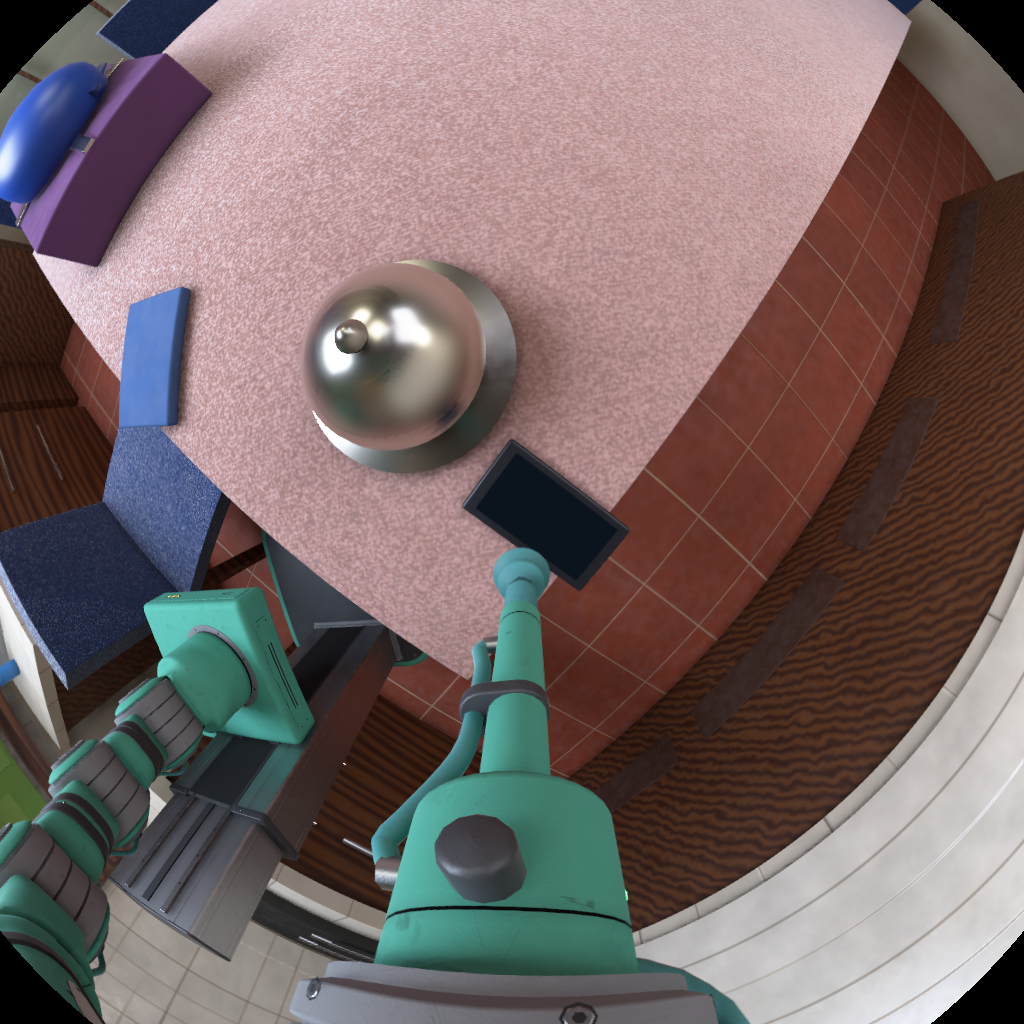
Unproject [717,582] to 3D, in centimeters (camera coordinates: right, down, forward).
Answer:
(74.4, 25.5, 129.8)

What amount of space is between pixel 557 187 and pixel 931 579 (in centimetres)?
123.1

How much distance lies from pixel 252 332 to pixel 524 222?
0.387 meters

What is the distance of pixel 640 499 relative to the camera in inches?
49.04

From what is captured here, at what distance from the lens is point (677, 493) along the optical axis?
123.7 centimetres

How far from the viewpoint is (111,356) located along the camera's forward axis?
43.2 centimetres

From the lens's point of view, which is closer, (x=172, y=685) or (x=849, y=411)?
(x=172, y=685)

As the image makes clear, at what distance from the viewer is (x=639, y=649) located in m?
1.362

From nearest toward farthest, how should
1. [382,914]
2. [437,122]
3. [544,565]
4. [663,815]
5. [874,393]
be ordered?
[544,565]
[437,122]
[382,914]
[663,815]
[874,393]

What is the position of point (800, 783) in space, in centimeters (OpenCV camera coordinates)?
(73.4, 69.1, 65.7)

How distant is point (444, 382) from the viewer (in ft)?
1.110

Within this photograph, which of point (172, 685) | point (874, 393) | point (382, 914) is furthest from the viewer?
point (874, 393)

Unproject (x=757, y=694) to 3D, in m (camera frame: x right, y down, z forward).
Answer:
(0.775, 0.576, 1.003)

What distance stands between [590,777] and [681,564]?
38.50 inches

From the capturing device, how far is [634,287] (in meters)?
0.407

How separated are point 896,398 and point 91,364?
3812mm

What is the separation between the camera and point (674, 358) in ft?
1.391

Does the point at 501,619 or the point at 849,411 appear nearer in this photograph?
the point at 501,619

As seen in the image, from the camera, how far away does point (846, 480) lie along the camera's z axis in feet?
3.724

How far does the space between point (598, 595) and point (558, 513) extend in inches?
36.95

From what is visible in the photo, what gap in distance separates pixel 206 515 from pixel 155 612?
0.336 m

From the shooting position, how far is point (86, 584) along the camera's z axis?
0.589 m

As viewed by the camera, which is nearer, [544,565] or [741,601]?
[544,565]
